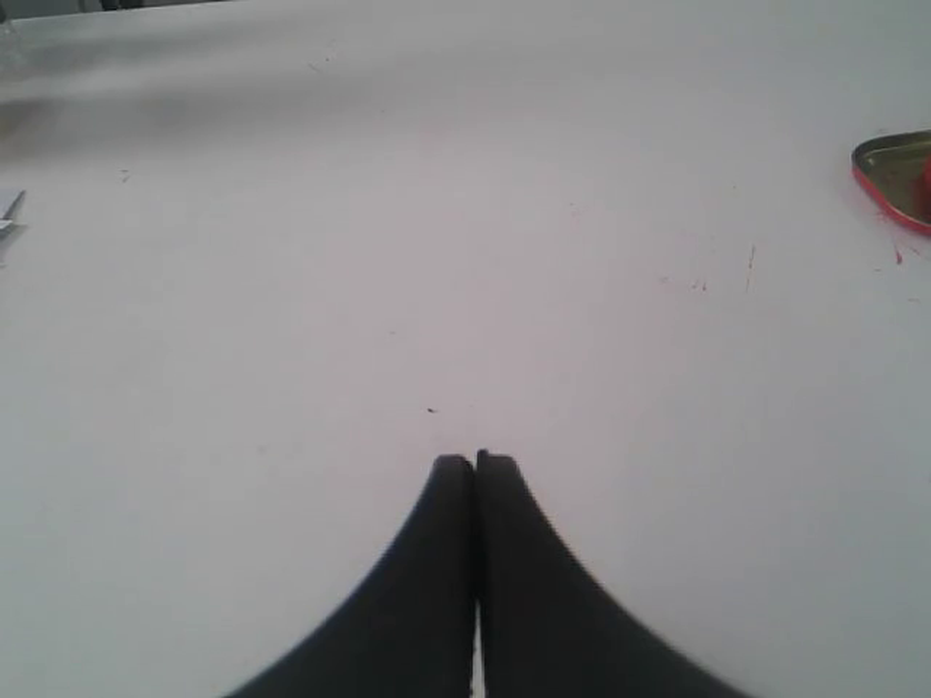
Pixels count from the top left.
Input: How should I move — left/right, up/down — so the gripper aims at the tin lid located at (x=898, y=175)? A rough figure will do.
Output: Right: 9 in, up: 0 in.
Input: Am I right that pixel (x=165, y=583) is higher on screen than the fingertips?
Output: No.
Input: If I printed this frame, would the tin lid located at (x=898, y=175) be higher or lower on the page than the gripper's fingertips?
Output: Higher.
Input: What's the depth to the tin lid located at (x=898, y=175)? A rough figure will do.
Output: 15 in.
